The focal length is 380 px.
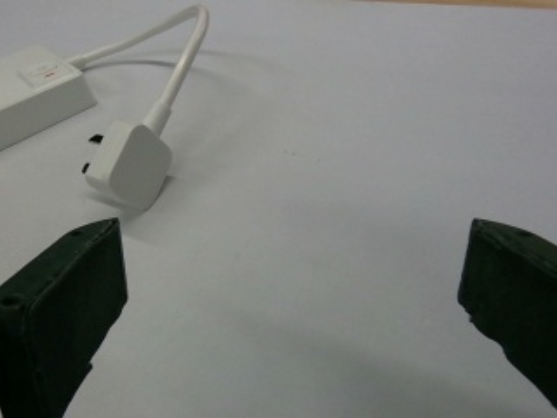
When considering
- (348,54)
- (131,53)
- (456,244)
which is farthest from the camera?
(131,53)

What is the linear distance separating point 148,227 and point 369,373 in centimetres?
11.7

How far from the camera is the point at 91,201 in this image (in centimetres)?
19.7

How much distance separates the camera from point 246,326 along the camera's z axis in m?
0.14

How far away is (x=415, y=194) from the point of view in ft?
0.60

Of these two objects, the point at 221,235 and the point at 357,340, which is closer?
the point at 357,340

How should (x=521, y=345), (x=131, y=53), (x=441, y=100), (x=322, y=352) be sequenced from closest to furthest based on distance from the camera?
(x=521, y=345)
(x=322, y=352)
(x=441, y=100)
(x=131, y=53)

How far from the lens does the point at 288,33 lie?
325mm

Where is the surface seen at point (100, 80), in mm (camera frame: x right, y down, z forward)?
(-142, -102, 292)

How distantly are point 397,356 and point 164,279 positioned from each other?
0.317 feet

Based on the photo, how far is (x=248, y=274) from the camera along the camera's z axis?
160 mm

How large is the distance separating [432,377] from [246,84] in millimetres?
216

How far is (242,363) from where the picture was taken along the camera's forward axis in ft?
0.44

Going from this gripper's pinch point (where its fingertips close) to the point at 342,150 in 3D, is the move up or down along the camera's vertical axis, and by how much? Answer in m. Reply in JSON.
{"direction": "up", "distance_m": 0.039}

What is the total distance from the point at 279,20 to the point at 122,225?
0.26 meters

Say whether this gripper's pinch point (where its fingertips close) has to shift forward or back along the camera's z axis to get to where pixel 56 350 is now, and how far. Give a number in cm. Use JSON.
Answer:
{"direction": "back", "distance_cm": 5.0}

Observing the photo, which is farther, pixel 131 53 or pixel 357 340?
pixel 131 53

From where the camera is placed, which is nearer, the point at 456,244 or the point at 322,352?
the point at 322,352

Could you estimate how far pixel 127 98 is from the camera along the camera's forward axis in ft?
0.89

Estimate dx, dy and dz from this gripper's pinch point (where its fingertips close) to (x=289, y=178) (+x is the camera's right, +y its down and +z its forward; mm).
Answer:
(3, -22, 86)

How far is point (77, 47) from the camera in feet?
1.13

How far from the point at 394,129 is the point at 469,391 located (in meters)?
0.14

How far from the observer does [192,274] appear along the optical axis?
0.16 meters

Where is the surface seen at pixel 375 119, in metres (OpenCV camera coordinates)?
(0.057, -0.054, 0.229)

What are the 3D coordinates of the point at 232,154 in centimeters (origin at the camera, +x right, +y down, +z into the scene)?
(-2.7, -3.1, 21.7)

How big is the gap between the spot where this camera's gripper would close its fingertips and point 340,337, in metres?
0.05

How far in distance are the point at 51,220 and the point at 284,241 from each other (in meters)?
0.12
